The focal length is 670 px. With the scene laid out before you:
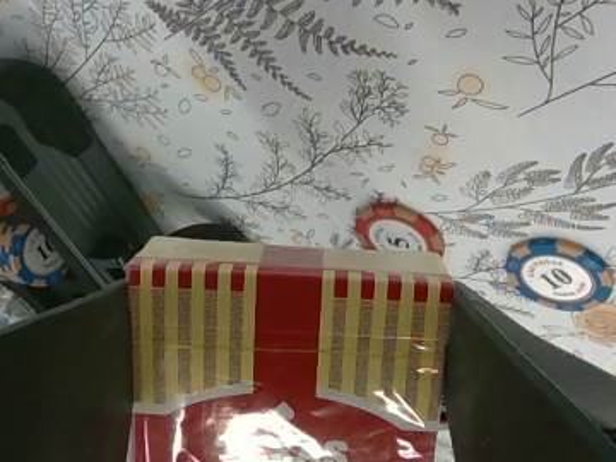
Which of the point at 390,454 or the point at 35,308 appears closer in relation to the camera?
the point at 390,454

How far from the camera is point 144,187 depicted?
13.94 inches

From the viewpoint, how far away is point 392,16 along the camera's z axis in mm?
208

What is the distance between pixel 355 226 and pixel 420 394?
162 mm

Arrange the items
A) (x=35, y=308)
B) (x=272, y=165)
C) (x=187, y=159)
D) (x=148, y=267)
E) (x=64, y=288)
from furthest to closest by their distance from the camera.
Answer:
(x=35, y=308)
(x=64, y=288)
(x=187, y=159)
(x=272, y=165)
(x=148, y=267)

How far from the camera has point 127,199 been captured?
34.8 centimetres

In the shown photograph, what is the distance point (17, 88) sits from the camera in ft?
0.951

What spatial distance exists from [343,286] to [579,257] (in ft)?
0.486

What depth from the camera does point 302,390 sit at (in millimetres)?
137

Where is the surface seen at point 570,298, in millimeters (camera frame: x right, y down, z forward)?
(104, 27, 267)

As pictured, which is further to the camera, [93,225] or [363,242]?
[93,225]

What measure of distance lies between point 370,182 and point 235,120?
0.062 meters

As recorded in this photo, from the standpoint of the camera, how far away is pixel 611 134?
20.5 centimetres

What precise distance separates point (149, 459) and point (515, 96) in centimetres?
15.0

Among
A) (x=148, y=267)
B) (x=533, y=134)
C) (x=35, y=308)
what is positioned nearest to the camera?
(x=148, y=267)

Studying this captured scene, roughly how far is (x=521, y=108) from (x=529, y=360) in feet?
0.436

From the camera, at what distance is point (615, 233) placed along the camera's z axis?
234mm

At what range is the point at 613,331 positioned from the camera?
275mm

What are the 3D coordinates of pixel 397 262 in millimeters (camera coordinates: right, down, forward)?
(19, 7, 141)

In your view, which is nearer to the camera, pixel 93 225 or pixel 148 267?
pixel 148 267

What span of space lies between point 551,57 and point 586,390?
13.2cm

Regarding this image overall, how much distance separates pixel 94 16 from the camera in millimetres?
268

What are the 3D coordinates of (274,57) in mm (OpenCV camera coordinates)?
(-12, -63, 243)
